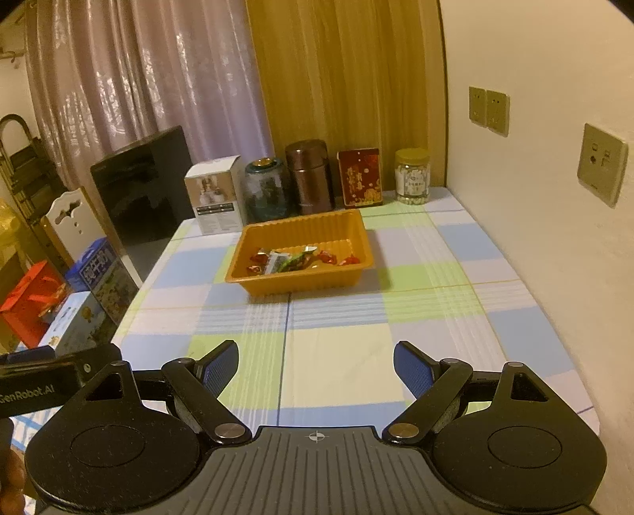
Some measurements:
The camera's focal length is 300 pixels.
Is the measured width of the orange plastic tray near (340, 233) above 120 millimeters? Yes
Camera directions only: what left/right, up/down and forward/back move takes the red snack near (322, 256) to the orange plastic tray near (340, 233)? Right 42 millimeters, up 56 millimeters, forward 54 millimeters
